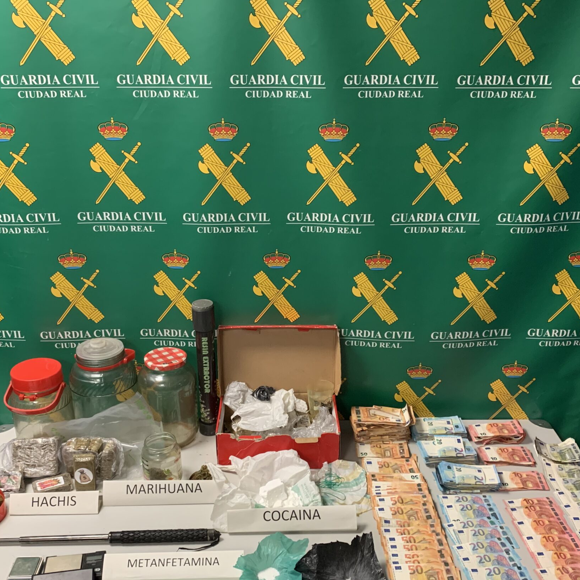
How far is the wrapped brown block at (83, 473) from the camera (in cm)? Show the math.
Opposite edges: (84, 450), (84, 491)
Real span ≈ 10.3 cm
Span in pixels = 491 - 450 = 41 px
Focal length ≈ 680 px
Distance = focal length * real span / span in pixels = 680 * 10.3 / 41 = 170.8 cm
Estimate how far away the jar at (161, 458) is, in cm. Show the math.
Opposite edges: (161, 432), (161, 480)
Real span ≈ 12.4 cm
Span in pixels = 480 - 432 = 48 px
Distance = focal length * real span / span in pixels = 680 * 12.4 / 48 = 175.7 cm
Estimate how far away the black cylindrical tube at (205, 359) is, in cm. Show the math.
Opposite edges: (202, 299), (211, 435)
Real span ≈ 38.1 cm
Span in pixels = sqrt((211 - 202)^2 + (435 - 299)^2) = 136 px
Distance = focal length * real span / span in pixels = 680 * 38.1 / 136 = 190.5 cm
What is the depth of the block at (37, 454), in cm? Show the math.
Opposite edges: (8, 456), (59, 456)
Real span ≈ 13.3 cm
Span in pixels = 59 - 8 = 51 px
Distance = focal length * real span / span in pixels = 680 * 13.3 / 51 = 177.3 cm
